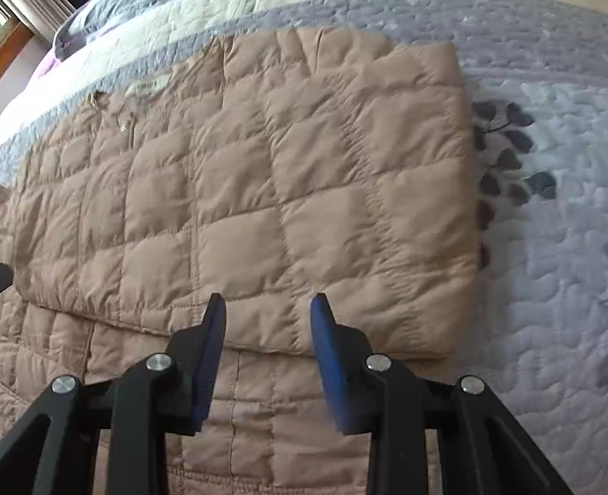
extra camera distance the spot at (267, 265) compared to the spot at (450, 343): 3 centimeters.
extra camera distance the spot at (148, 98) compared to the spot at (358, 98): 7 centimeters.
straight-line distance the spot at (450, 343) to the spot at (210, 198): 17 centimeters.
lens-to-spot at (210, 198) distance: 20 centimeters.
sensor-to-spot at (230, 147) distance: 22 centimeters.
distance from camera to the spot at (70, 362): 19 centimeters.
